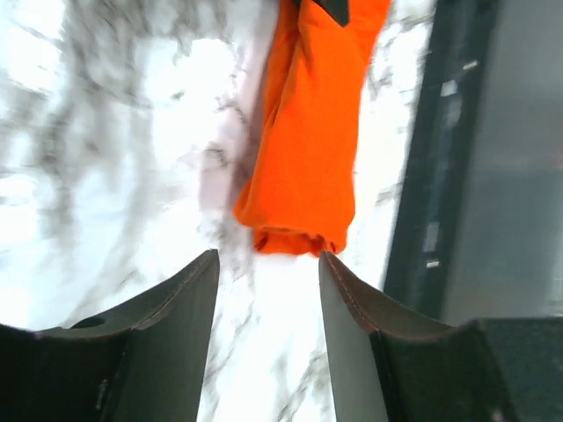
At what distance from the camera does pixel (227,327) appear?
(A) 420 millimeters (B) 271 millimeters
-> B
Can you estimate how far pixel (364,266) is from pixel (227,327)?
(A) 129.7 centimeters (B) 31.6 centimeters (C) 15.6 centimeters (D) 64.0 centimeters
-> C
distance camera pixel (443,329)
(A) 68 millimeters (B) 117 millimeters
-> A
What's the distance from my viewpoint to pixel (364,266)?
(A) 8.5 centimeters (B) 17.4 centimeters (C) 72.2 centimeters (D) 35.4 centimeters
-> D
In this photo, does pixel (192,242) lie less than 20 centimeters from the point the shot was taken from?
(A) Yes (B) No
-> B
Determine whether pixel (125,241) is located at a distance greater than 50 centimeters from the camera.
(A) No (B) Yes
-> A
